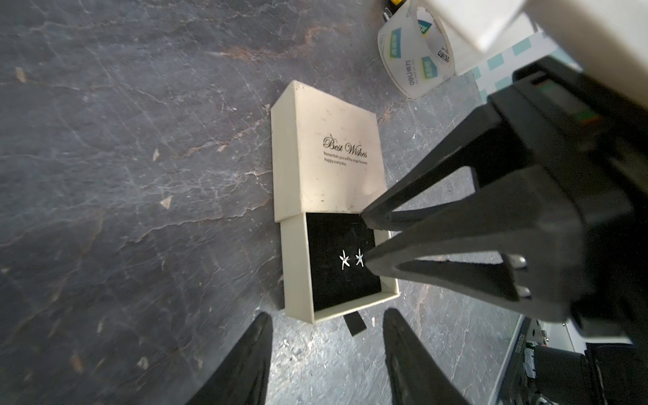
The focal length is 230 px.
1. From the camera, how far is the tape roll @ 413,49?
0.265 meters
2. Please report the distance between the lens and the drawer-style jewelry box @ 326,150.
0.144 meters
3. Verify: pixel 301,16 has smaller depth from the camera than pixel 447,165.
no
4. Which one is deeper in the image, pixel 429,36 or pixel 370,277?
pixel 429,36
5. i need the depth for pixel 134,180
0.111 meters
